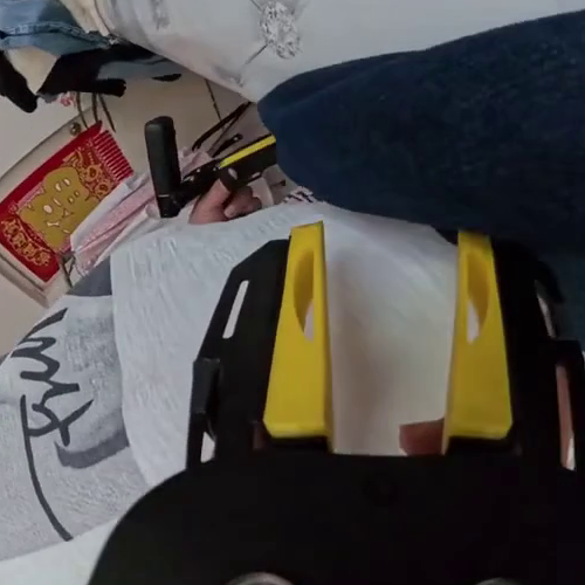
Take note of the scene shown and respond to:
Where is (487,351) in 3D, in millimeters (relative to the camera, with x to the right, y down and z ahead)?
(45, 16, 68)

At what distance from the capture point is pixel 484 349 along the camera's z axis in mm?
69

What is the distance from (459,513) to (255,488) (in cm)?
3.4

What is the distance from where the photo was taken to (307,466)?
5.5 cm

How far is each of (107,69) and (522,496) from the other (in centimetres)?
106.0

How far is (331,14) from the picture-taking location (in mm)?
135

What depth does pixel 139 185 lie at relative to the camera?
1.26m

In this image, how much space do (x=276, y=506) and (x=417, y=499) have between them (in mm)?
23

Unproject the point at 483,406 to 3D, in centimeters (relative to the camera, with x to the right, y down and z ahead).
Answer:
(3.9, 2.6, 6.0)

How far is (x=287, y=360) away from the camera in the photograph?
0.08 meters

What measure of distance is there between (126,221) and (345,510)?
54.67 inches

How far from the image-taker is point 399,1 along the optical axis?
0.10 m

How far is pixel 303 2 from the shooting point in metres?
0.14

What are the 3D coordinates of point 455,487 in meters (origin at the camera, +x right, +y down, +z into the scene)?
(0.025, 0.033, 0.045)

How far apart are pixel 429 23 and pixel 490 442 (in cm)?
15.8

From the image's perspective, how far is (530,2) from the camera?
6.6 centimetres

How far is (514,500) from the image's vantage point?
4.1 centimetres
